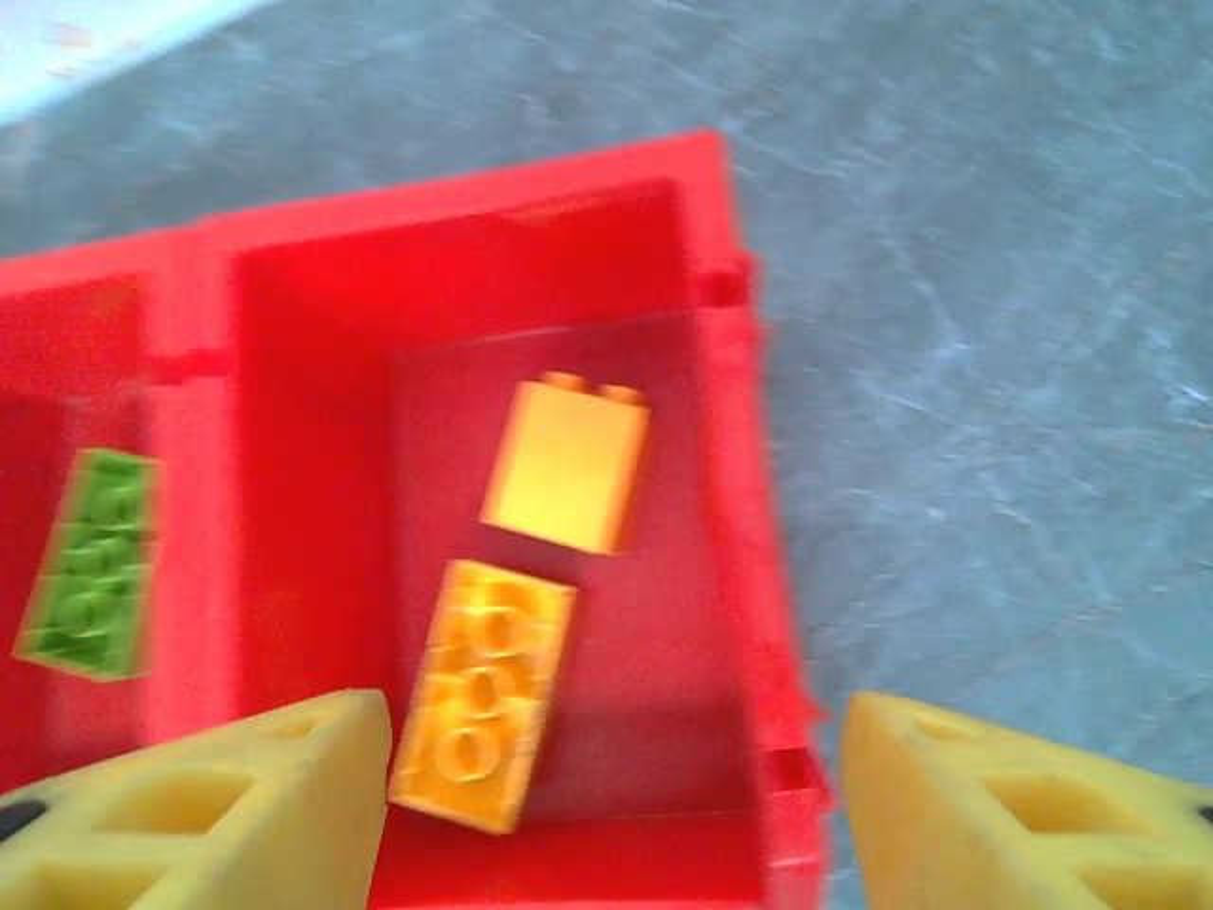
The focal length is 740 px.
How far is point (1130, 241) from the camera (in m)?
0.21
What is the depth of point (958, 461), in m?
0.21
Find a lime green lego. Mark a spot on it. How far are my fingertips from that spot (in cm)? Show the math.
Where the fingertips would meet: pixel (617, 727), depth ≈ 9.3 cm
Lime green lego: pixel (90, 592), depth ≈ 21.7 cm
Forward = object depth − fingertip depth = 21.7 − 9.3 = 12.4 cm
Right of the fingertips ≈ -15.6 cm
Down from the fingertips ≈ 0.7 cm
Distance = √(forward² + right² + down²) = √(12.4² + (-15.6)² + 0.7²) = 19.9 cm
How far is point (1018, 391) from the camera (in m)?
0.21
